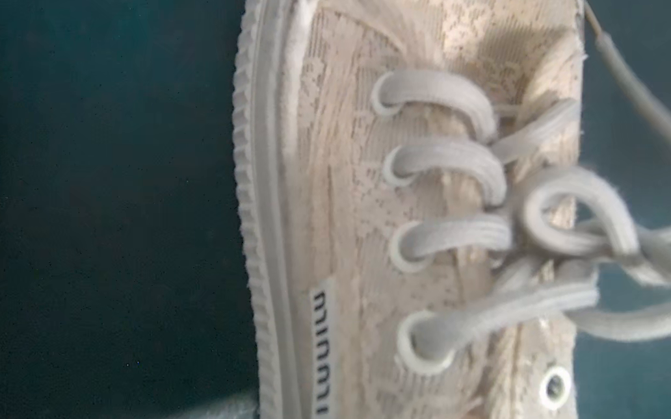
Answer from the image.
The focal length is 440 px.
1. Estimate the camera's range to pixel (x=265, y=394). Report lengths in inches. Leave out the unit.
4.4
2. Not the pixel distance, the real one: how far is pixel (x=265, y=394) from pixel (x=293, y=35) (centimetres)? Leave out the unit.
8.3
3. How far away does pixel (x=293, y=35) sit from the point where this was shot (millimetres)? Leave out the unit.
101
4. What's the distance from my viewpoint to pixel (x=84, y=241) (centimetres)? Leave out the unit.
12.4
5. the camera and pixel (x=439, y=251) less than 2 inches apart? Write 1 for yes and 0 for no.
0
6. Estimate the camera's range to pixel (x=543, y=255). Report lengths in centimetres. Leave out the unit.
8.1
